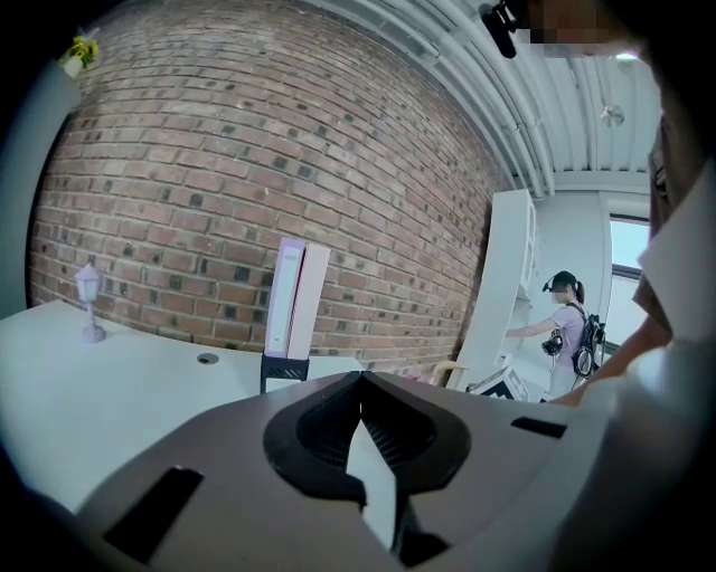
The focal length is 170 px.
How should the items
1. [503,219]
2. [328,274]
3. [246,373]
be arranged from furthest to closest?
[503,219]
[328,274]
[246,373]

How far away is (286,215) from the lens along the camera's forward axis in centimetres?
46.4

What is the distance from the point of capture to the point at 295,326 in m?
0.271

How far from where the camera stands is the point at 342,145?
496 millimetres

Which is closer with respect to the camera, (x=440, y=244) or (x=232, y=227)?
(x=232, y=227)

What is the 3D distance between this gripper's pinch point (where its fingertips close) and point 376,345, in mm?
643

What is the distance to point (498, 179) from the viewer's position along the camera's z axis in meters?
1.135

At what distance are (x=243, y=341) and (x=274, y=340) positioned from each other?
0.303 meters

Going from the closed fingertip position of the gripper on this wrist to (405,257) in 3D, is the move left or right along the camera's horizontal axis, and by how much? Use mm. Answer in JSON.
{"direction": "right", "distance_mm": 198}

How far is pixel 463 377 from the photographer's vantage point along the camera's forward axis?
3.061 feet

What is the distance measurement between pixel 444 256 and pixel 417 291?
265 mm

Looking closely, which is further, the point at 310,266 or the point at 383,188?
the point at 383,188

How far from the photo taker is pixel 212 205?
0.356 metres

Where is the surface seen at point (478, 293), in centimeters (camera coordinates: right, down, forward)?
(91.2, 5.9, 112.2)

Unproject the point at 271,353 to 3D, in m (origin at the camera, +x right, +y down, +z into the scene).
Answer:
(-0.151, 0.119, 0.263)

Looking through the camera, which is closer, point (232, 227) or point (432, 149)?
point (232, 227)

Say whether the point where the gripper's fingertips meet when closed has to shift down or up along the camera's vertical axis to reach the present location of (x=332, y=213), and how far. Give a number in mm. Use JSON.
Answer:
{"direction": "up", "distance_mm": 291}

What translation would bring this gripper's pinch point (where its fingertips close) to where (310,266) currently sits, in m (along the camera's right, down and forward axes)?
(-0.085, -0.084, 0.158)

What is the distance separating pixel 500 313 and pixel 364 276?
89.2 cm

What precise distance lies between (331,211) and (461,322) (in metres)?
1.092

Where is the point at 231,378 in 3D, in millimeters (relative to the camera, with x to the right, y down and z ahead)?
(-301, 221, 315)

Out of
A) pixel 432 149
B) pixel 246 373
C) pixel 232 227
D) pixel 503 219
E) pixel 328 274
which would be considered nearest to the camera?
pixel 246 373

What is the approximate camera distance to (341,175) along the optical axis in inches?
20.38

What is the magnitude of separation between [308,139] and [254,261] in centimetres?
43.7

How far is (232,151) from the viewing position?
1.133 feet

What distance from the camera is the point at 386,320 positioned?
0.714 meters

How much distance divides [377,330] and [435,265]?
445 millimetres
